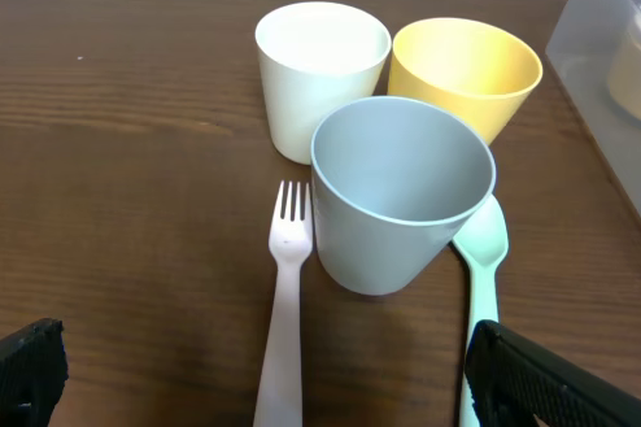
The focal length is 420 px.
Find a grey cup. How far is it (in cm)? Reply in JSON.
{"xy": [402, 161], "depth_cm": 21.9}
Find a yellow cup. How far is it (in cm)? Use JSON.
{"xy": [466, 68], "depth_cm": 25.8}
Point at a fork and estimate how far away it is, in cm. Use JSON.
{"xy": [290, 249], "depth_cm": 24.2}
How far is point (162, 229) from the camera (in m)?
0.258
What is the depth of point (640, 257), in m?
0.241
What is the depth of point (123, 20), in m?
0.418
